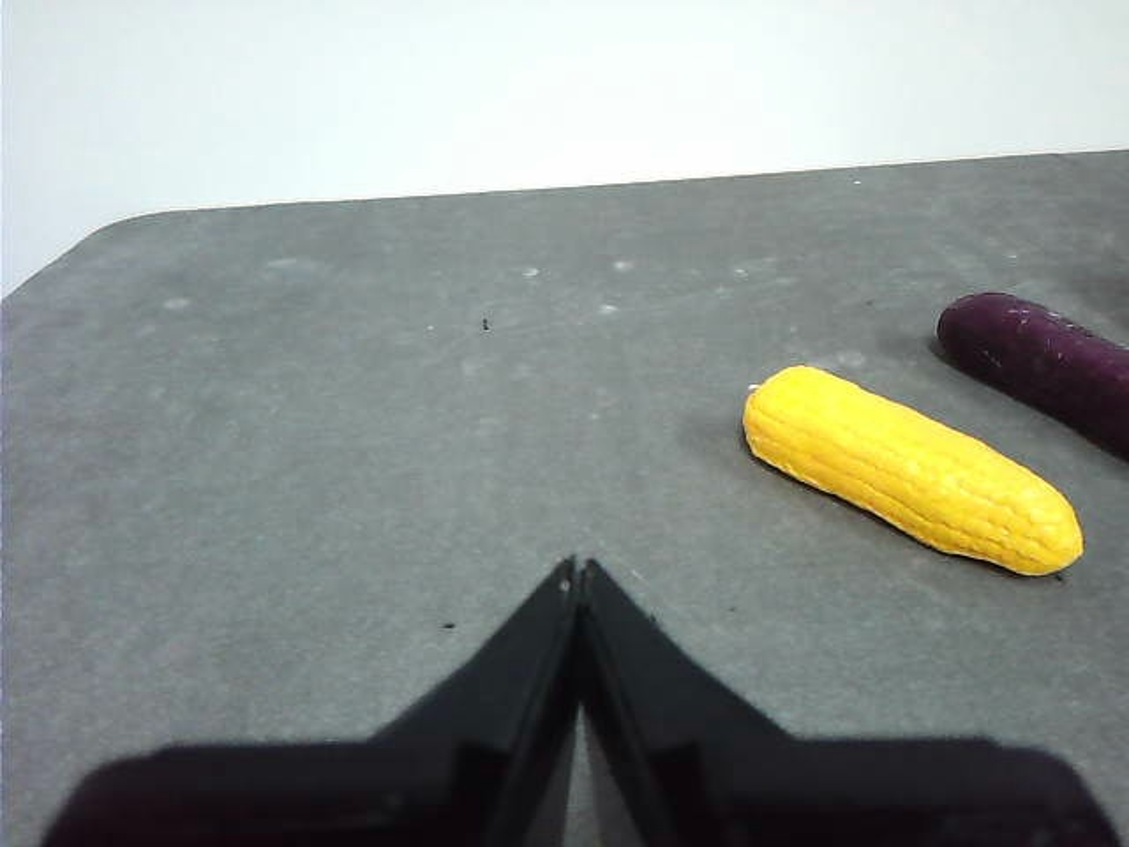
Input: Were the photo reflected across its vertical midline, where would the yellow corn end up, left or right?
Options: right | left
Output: left
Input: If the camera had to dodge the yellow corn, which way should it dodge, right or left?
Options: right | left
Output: left
